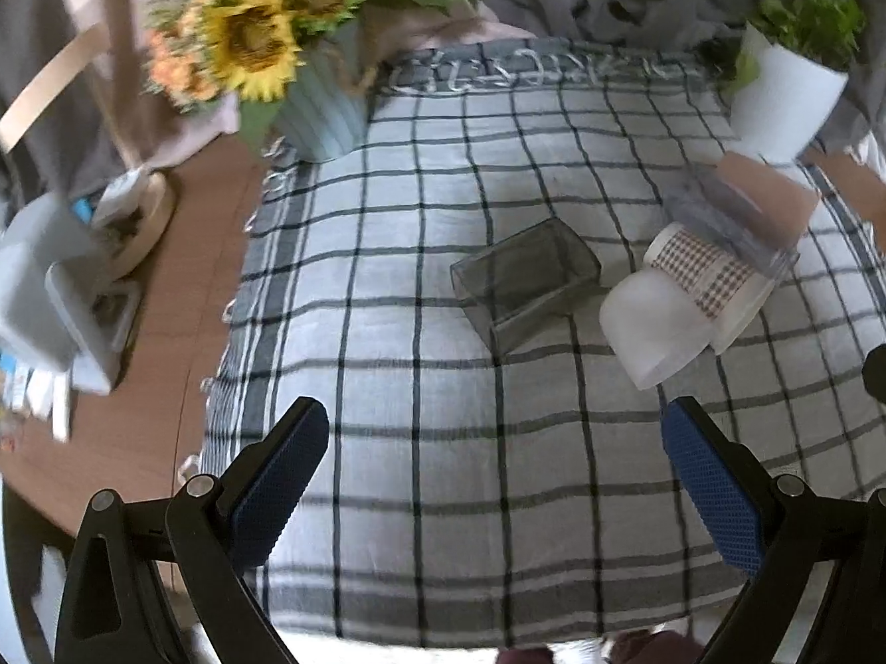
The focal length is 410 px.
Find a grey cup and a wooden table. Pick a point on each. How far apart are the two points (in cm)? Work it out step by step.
Grey cup: at (527, 277), depth ≈ 33.1 cm
Wooden table: at (188, 297), depth ≈ 34.3 cm
Difference across the image ≈ 35.1 cm
Depth difference = 34.3 − 33.1 = 1.2 cm
Distance = √(difference across the image² + depth difference²) = √(35.1² + 1.2²) = 35.1 cm
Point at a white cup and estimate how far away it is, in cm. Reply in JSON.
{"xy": [653, 324], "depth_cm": 24.0}
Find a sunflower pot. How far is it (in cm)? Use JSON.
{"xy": [314, 98], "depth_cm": 34.8}
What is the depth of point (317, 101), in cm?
35.4
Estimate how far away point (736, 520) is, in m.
0.062
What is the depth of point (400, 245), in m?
0.357
